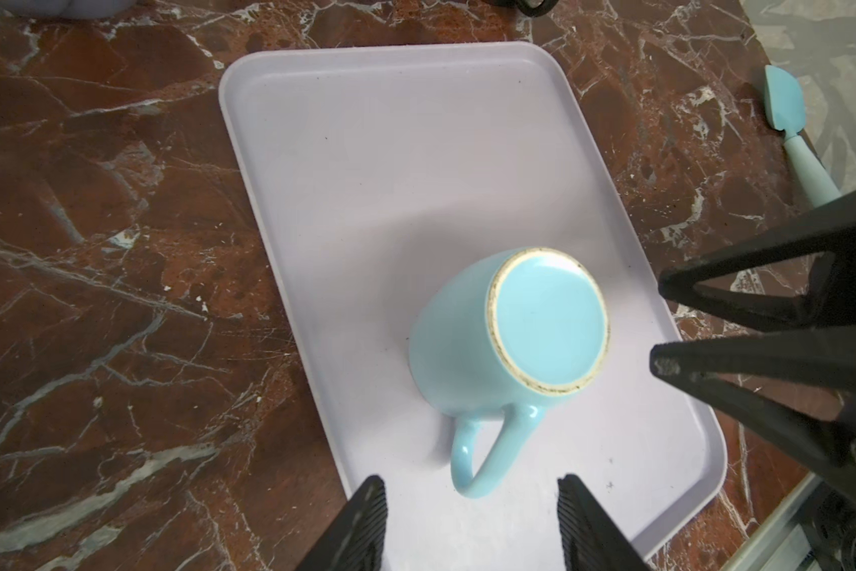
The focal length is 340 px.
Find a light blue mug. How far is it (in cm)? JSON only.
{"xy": [509, 336], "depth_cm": 13.0}
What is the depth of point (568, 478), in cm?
9.1
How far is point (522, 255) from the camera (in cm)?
13.8
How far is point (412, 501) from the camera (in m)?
0.199
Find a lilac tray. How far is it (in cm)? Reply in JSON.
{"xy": [410, 157], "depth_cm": 24.9}
